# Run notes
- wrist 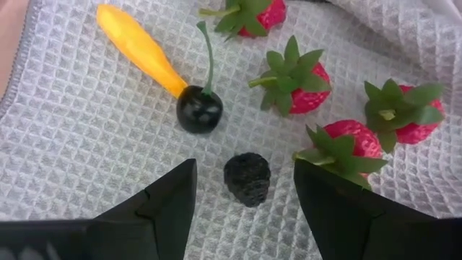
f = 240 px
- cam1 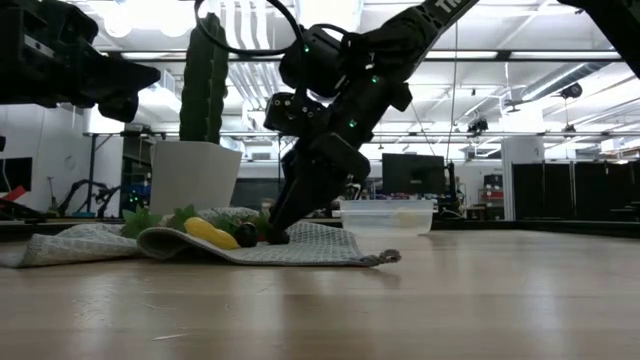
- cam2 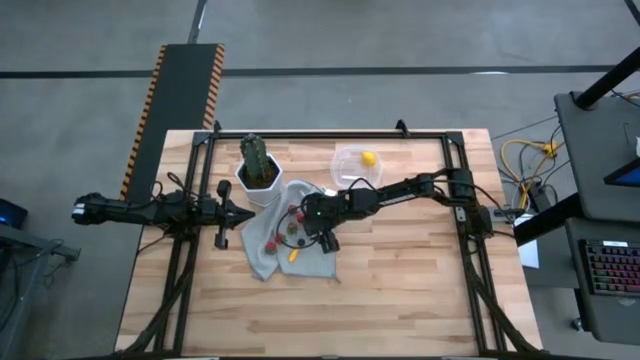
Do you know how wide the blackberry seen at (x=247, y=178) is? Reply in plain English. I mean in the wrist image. I'd say 2.2 centimeters.
